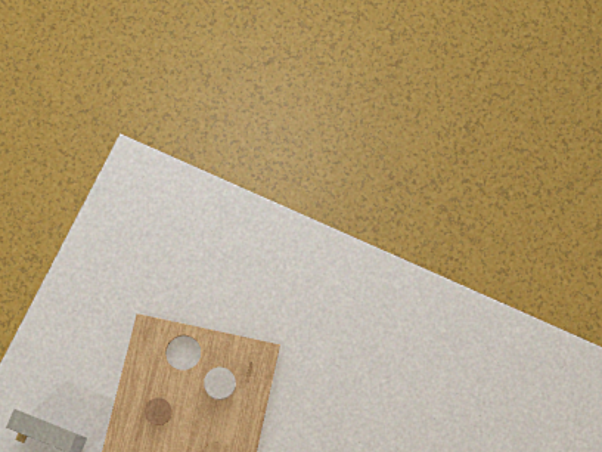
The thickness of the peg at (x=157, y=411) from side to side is 31 mm.
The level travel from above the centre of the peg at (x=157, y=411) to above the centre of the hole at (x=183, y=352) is 75 mm.
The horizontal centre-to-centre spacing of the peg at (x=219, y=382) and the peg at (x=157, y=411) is 78 mm.
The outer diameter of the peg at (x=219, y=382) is 36 mm.
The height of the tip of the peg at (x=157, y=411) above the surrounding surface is 6 mm.
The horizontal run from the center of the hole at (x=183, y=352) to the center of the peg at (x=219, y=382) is 58 mm.
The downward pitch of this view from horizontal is 73 deg.
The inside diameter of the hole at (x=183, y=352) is 42 mm.
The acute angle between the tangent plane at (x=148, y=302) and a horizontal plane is 0 deg.
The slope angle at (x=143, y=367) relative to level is 0 deg.
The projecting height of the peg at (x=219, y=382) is 17 mm.
